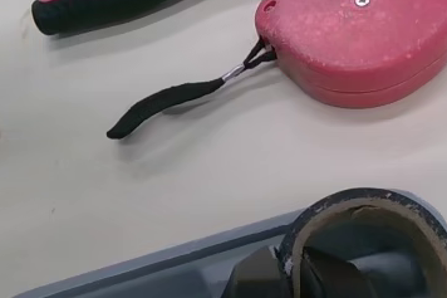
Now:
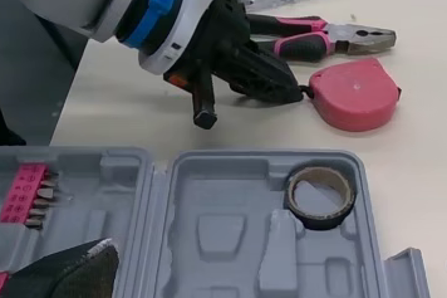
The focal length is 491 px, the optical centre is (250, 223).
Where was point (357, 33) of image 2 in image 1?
out of view
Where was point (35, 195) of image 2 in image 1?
out of view
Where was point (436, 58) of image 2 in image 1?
out of view
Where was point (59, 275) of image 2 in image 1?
on the gripper
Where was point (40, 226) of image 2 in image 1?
out of view
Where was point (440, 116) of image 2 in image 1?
out of view
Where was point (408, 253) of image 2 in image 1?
out of view
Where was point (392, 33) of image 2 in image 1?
out of view
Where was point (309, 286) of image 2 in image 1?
out of view
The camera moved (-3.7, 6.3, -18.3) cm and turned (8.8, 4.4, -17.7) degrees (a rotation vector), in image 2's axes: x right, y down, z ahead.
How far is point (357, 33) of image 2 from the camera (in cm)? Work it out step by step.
Same point in image 1: out of view, so can't triangulate
Depth ≈ 38.7 cm
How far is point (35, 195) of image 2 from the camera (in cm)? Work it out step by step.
Same point in image 1: out of view, so can't triangulate
Depth ≈ 29.3 cm
